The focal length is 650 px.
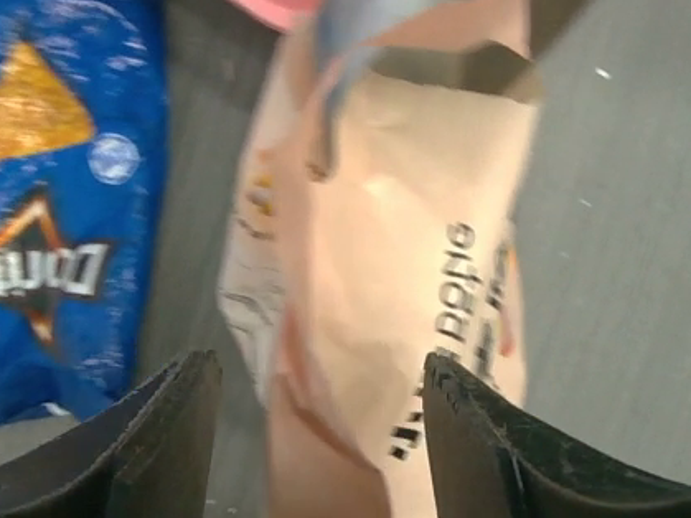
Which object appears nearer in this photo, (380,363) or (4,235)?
(380,363)

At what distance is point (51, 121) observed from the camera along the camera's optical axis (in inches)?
15.07

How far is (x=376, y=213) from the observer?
167mm

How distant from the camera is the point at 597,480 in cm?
7.4

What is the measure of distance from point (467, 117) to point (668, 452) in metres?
0.33

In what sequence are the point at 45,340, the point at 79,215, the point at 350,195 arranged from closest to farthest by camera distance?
the point at 350,195
the point at 45,340
the point at 79,215

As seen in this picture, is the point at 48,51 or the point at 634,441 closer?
the point at 48,51

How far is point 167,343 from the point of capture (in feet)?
1.35

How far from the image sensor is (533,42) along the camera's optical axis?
6.86 inches

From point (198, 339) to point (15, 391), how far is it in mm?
113

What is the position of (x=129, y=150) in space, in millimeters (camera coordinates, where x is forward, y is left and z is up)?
(375, 125, 62)

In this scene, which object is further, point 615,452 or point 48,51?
point 615,452

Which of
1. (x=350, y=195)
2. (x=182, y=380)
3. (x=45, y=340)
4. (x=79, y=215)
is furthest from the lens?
(x=79, y=215)

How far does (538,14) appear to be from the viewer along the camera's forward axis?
6.42 inches

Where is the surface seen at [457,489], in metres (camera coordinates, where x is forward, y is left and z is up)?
(0.110, -0.019, -0.040)

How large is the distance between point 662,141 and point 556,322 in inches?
5.11

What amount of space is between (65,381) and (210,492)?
11.9 centimetres

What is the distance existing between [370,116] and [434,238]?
1.40 inches

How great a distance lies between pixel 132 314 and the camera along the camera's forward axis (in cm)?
36.7

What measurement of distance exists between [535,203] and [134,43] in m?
0.26

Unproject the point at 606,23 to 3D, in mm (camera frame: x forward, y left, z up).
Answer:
(408, -161, 145)

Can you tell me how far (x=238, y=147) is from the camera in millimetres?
412

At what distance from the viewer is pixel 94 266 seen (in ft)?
1.20
